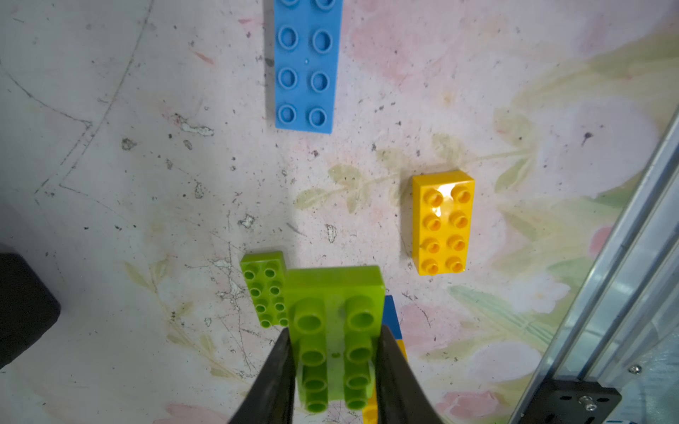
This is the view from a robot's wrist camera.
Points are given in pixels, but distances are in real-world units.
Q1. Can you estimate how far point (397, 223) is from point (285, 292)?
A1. 119 millimetres.

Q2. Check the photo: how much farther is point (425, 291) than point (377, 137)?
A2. 49 millimetres.

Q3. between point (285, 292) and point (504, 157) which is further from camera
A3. Point (504, 157).

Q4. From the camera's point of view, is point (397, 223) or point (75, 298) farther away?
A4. Point (75, 298).

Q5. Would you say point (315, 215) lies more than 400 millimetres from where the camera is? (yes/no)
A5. No.

